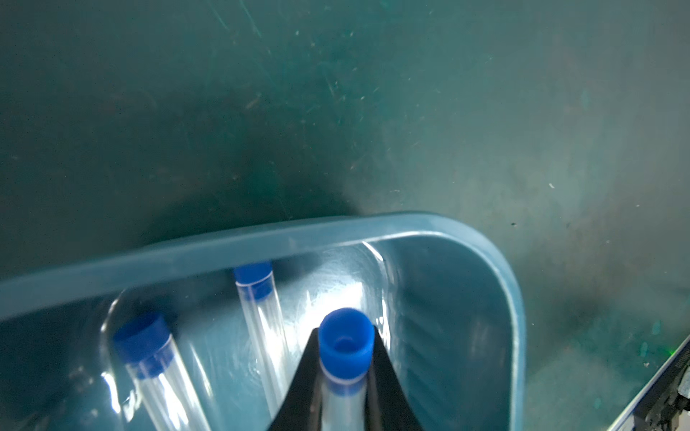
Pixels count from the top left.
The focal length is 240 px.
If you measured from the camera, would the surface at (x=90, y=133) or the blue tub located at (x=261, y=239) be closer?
The blue tub located at (x=261, y=239)

